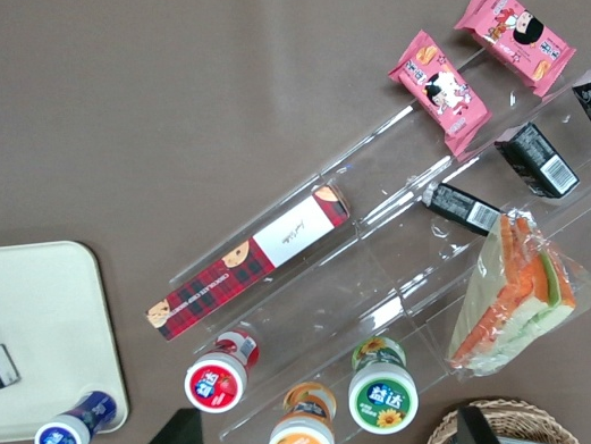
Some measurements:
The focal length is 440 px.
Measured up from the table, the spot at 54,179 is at 0.0 cm.
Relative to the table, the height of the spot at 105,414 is 2.0 cm.
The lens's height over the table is 54.7 cm.
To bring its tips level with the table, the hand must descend 40.5 cm.
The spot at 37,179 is 0.0 cm above the table.
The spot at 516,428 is 3.9 cm above the table.
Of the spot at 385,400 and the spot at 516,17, the spot at 516,17 is lower.
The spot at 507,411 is 4.9 cm above the table.
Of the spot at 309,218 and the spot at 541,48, the spot at 309,218 is higher.
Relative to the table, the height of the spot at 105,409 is 1.8 cm.
